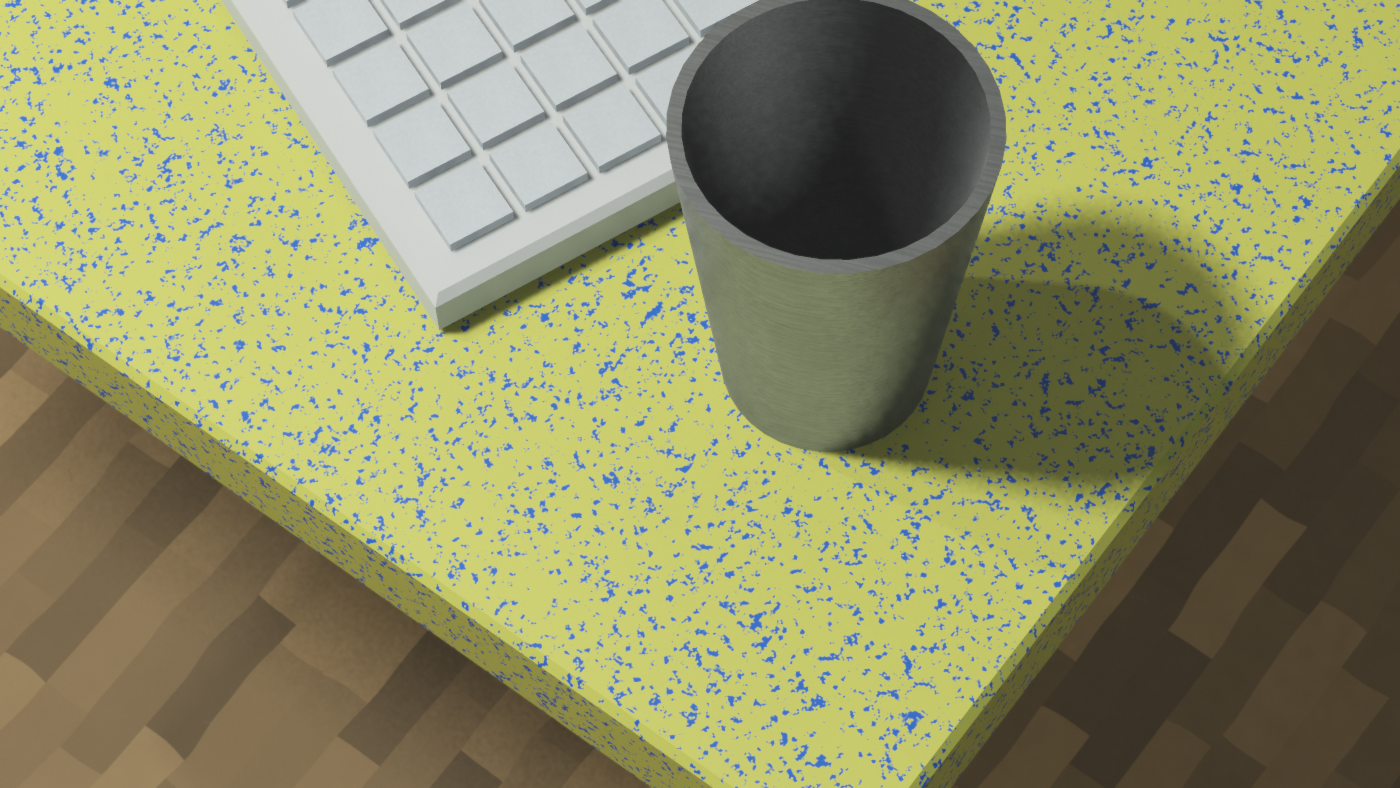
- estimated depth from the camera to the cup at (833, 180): 71 centimeters
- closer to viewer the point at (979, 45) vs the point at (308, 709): The point at (979, 45)
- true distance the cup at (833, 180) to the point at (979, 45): 8 centimeters
